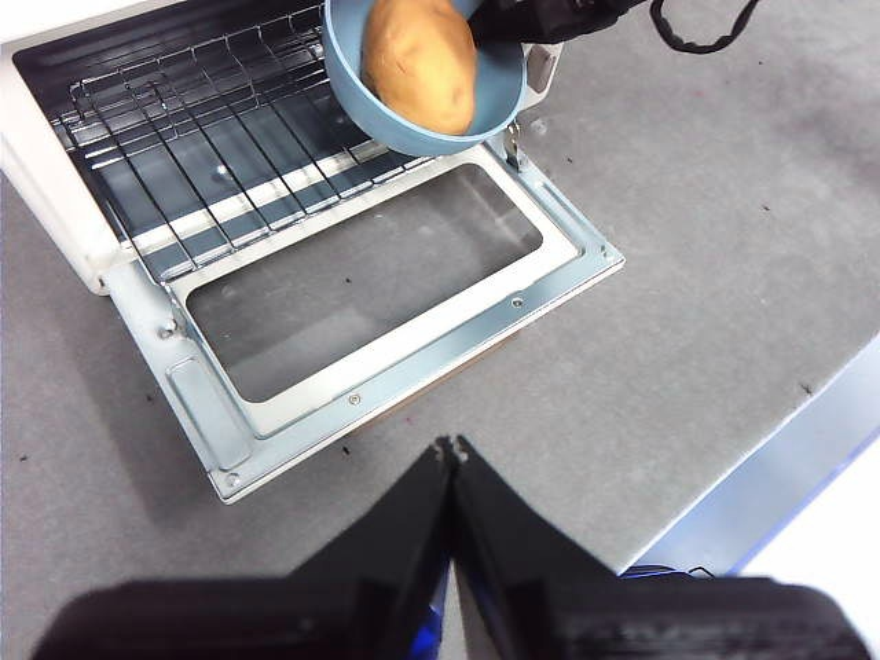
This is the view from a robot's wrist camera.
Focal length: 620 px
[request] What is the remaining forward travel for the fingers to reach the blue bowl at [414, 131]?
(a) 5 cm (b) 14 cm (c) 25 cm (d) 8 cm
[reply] (c)
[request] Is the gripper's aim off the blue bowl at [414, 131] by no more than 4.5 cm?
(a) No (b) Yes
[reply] (a)
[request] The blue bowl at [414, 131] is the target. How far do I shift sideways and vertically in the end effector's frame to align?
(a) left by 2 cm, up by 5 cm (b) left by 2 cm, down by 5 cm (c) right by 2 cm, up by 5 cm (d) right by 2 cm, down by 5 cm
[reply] (a)
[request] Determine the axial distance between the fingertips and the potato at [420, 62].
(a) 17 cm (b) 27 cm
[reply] (b)
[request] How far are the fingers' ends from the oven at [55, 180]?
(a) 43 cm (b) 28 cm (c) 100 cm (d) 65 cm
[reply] (b)
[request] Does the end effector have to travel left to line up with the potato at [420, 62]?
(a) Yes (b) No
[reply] (a)
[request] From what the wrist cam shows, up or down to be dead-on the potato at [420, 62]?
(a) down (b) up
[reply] (b)
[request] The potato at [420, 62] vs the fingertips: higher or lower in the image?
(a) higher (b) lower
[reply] (a)
